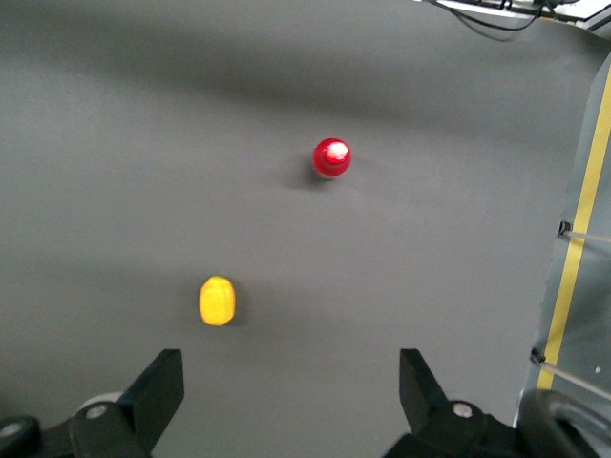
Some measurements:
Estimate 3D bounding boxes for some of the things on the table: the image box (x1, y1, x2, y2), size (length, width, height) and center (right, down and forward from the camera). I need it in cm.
yellow oval object: [200, 276, 236, 326], [7.5, 5.1, 4.2], [-13.8, 11.5, 59.4] cm

